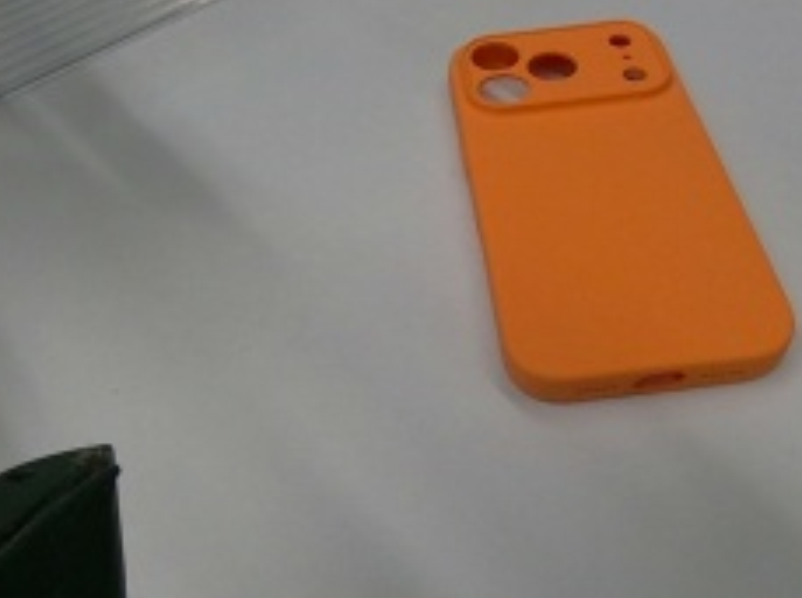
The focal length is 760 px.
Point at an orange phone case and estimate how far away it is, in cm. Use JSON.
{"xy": [639, 295], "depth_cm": 20.0}
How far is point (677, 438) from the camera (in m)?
0.188
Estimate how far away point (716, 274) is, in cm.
20.2
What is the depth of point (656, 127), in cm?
23.7
